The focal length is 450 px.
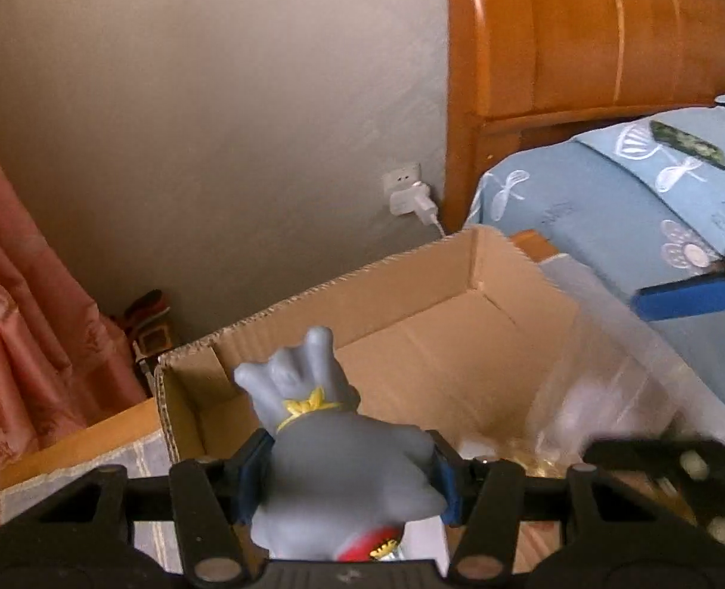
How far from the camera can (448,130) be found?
30.22 inches

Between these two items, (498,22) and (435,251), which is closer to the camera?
(435,251)

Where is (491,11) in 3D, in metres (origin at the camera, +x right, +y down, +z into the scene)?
(0.194, -0.428, 0.549)

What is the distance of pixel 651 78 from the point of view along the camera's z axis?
2.452 feet

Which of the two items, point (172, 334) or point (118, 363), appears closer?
point (118, 363)

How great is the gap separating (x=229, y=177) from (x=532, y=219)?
0.51m

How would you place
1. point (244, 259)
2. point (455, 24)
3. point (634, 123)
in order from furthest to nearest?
point (244, 259) > point (634, 123) > point (455, 24)

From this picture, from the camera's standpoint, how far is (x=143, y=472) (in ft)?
0.87

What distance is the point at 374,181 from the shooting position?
2.922 feet

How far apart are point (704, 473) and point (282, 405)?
5.20 inches

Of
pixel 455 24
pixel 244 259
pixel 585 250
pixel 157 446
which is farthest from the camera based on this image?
pixel 244 259

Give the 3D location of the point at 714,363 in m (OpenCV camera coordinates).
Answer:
(0.435, 0.073, 0.415)

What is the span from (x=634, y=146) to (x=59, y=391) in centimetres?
94.9

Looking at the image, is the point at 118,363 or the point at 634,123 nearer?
the point at 118,363

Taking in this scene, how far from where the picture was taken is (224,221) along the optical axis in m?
0.79

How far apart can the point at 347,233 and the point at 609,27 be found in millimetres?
709

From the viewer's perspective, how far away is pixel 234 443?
271 millimetres

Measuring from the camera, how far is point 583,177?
2.193 ft

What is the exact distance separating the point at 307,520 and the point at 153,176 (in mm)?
714

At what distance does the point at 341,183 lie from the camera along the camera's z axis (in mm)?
859

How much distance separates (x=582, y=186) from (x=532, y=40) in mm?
255

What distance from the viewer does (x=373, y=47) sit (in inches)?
27.53

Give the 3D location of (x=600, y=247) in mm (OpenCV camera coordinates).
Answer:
(332, -72, 558)
